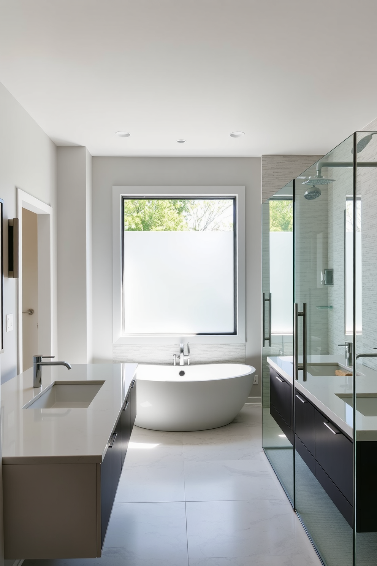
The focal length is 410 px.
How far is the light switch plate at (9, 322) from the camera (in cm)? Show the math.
Opposite edges: (9, 314), (9, 331)
Real span ~ 11.8 cm
Apparent span = 331 - 314 = 17 px
Distance = focal length * real span / apparent span = 410 * 11.8 / 17 = 284.6 cm
